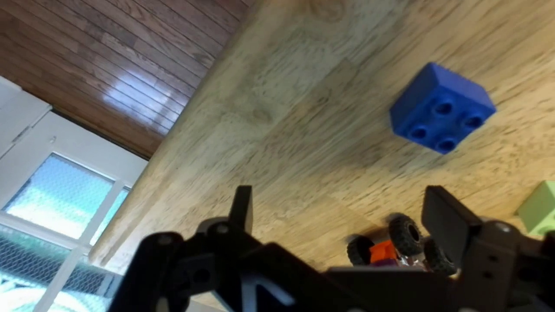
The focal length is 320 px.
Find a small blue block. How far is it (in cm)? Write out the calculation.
Position in the image: (444, 106)
Edges: (417, 142), (467, 79)
Span in pixels = sqrt((467 - 417)^2 + (142 - 79)^2) = 80 px
Physical span: about 3.6 cm
Depth = focal length * physical span / span in pixels = 320 * 3.6 / 80 = 14.4 cm
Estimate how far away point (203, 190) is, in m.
0.242
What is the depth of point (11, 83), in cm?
142.1
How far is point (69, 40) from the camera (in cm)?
124.7
